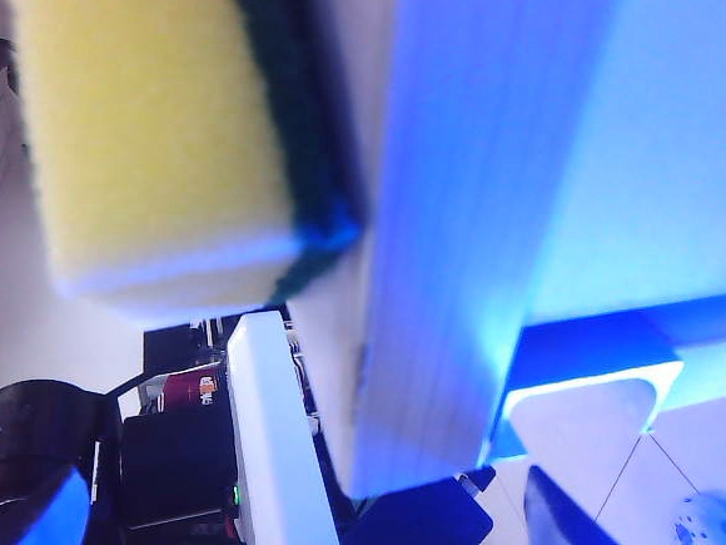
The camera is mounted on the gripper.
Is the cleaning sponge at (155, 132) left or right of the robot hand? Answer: Left.
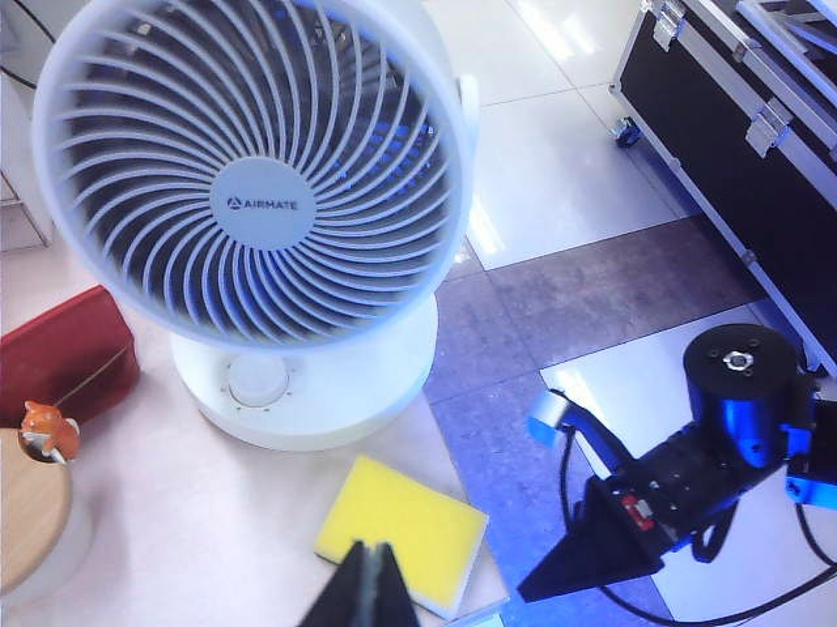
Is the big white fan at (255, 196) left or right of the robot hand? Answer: Left.
